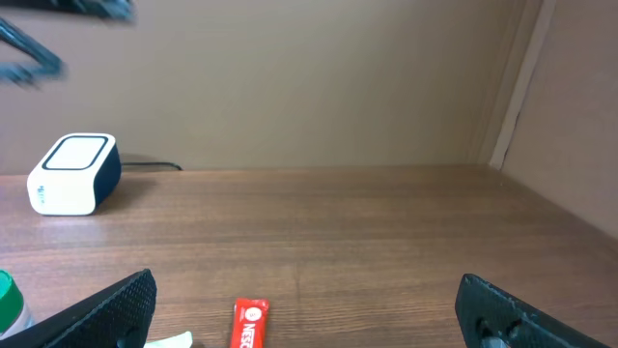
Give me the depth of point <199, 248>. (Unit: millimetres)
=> 404 mm
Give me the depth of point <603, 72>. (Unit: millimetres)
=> 503 mm
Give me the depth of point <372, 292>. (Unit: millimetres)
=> 352 mm
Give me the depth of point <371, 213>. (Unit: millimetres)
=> 511 mm
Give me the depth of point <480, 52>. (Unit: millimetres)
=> 617 mm
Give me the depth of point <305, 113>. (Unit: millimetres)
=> 616 mm
